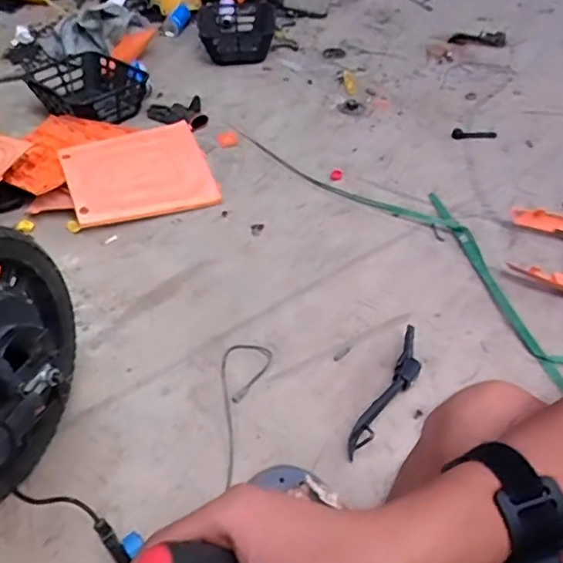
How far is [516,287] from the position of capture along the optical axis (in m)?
1.150

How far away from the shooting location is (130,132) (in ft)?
4.736

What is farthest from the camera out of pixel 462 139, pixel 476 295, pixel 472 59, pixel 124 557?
pixel 472 59

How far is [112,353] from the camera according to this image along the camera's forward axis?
1003 mm

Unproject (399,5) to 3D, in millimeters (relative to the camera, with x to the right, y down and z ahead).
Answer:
(546, -1280, 2534)

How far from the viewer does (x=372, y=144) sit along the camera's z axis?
1553mm

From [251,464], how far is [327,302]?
1.242 ft

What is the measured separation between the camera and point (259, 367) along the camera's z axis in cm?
97.6

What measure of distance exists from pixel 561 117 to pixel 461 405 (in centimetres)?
183.3

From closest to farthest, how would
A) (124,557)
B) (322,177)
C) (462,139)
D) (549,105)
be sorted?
(124,557) → (322,177) → (462,139) → (549,105)

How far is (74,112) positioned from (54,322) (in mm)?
913

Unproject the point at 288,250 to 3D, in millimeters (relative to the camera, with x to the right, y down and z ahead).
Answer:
(15, -70, 1224)

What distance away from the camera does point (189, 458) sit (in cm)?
87.0

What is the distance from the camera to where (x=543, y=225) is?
127.5 centimetres

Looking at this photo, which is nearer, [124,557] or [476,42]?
[124,557]

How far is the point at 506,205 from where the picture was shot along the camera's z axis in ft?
4.517

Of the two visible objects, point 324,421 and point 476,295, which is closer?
point 324,421

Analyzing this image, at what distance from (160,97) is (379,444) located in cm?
131.1

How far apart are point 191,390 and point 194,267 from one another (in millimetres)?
325

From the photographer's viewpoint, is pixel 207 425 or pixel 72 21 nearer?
pixel 207 425

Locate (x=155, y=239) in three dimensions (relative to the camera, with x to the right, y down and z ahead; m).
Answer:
(-0.283, -0.094, 1.227)

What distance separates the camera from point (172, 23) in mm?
2087

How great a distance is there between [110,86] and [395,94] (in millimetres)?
937
